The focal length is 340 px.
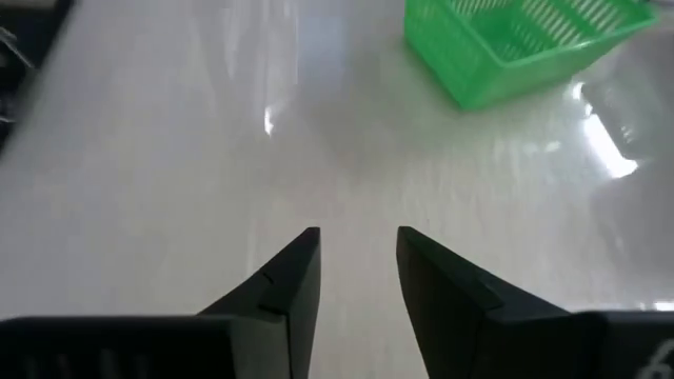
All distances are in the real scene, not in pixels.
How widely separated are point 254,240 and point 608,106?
0.294 metres

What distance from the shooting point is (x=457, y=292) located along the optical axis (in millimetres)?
71

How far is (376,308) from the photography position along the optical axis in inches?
7.11

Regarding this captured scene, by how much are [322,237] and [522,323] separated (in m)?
0.148

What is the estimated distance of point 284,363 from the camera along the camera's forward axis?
0.054m

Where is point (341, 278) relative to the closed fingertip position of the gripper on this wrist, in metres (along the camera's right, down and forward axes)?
(-0.008, 0.028, 0.077)

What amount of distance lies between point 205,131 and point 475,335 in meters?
0.201

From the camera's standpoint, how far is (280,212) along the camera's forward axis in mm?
200

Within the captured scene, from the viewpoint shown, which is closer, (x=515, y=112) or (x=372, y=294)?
(x=372, y=294)

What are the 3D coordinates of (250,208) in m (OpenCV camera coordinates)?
(-0.050, 0.010, 0.199)

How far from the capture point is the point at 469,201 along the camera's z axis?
21.8cm

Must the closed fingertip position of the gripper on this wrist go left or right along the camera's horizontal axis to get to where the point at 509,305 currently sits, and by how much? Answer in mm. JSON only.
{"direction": "right", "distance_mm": 21}

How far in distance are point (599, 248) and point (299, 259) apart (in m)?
0.218

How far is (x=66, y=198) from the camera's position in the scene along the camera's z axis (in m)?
0.189

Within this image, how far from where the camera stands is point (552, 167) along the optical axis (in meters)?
0.239

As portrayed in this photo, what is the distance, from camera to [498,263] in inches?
7.90

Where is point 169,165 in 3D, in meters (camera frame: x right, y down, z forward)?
(-0.100, -0.016, 0.205)

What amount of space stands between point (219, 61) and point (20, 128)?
0.127 metres

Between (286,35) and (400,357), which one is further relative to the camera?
(286,35)

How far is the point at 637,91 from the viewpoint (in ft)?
0.948

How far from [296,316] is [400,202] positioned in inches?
6.21

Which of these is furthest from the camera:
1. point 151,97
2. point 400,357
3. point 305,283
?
point 151,97

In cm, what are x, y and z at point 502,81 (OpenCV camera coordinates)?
(10.7, -7.1, 22.0)

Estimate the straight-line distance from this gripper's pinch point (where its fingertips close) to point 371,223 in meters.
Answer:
0.095

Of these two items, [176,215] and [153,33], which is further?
[153,33]

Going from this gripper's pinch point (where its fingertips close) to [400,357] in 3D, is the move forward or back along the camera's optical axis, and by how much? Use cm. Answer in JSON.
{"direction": "forward", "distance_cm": 6.2}

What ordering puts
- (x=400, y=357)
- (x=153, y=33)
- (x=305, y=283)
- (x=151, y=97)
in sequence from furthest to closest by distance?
1. (x=153, y=33)
2. (x=151, y=97)
3. (x=400, y=357)
4. (x=305, y=283)
